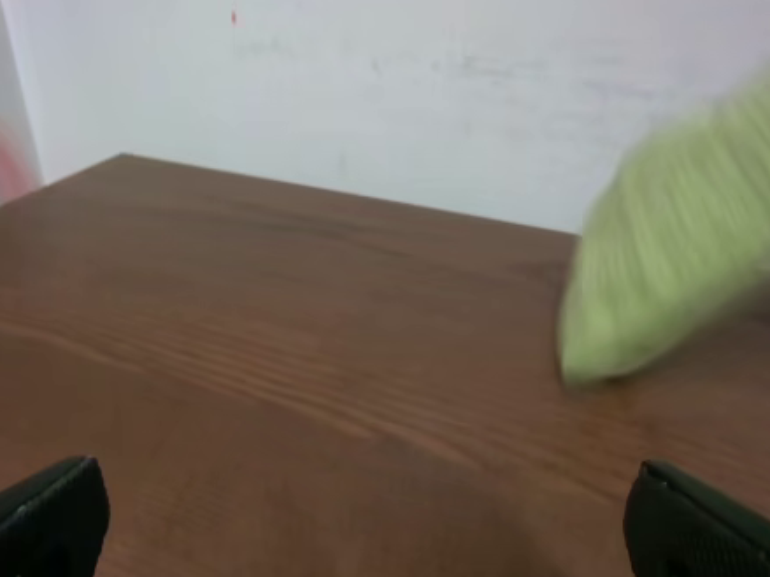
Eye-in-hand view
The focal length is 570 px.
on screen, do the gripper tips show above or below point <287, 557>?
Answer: In the photo, the gripper tips are above point <287, 557>.
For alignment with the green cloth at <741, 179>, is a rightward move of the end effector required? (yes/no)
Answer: yes
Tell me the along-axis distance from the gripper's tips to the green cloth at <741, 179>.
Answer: The along-axis distance from the fingertips to the green cloth at <741, 179> works out to 23.9cm.
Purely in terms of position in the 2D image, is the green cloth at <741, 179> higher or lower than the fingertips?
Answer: In the 2D image, the green cloth at <741, 179> appears higher than the fingertips.
